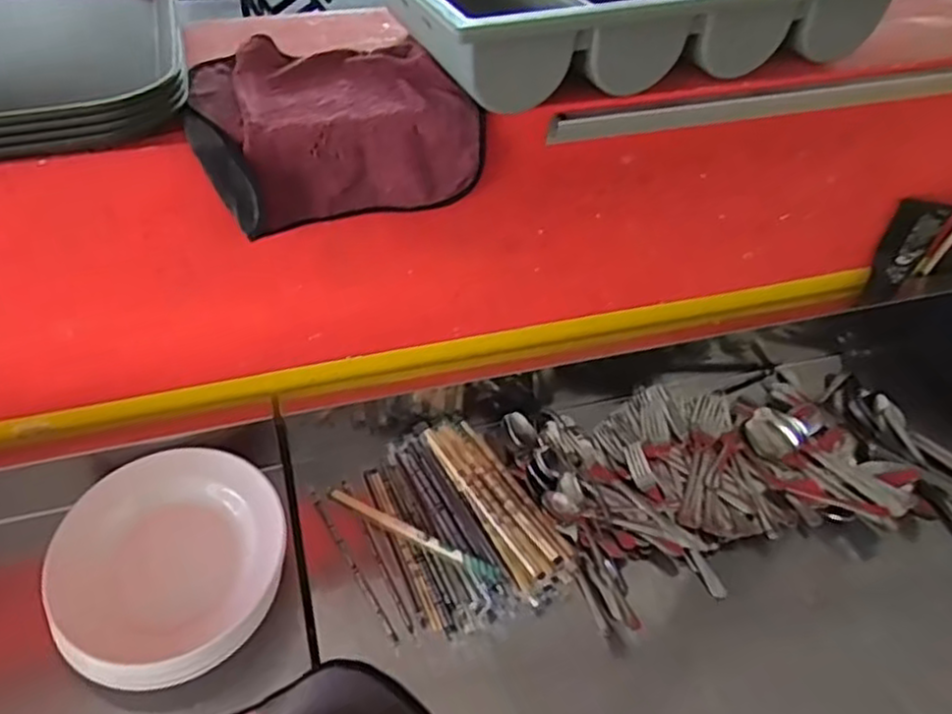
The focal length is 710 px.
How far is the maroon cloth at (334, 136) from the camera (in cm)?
70.1
